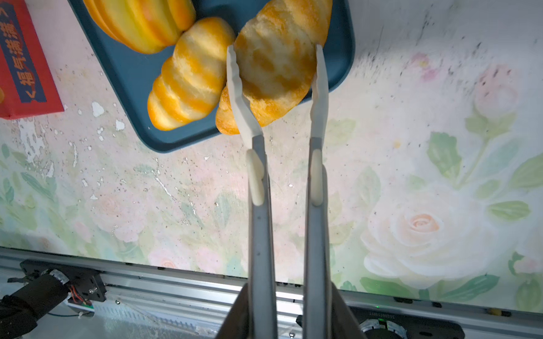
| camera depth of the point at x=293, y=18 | 14.5 centimetres |
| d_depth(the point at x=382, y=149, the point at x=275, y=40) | 6.6 centimetres |
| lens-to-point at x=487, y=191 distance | 20.0 centimetres |
